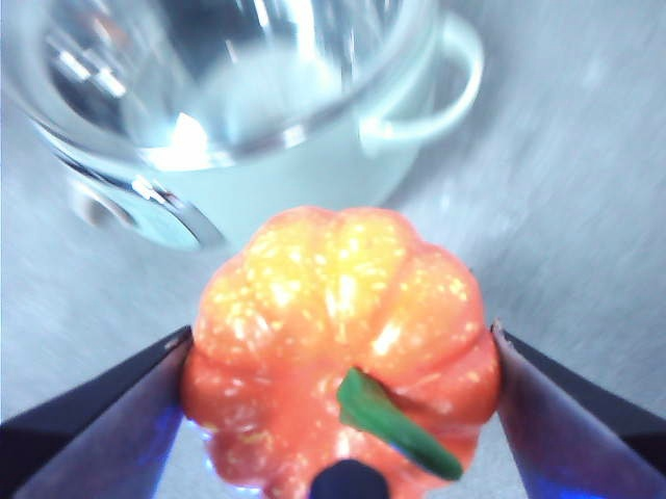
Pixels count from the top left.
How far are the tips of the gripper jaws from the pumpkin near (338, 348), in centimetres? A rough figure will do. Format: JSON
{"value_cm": 3}
